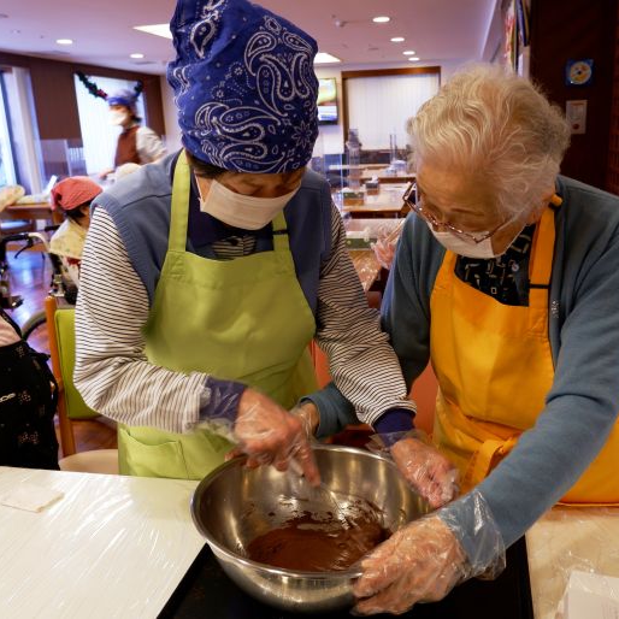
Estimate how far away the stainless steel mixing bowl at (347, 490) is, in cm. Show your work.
Edges: (191, 511), (428, 511)
Real size ≈ 39.3 cm
Size in the image = 428 - 191 = 237 px
Focal length ≈ 650 px
Depth = focal length · real size / size in the image = 650 · 39.3 / 237 = 107.8 cm
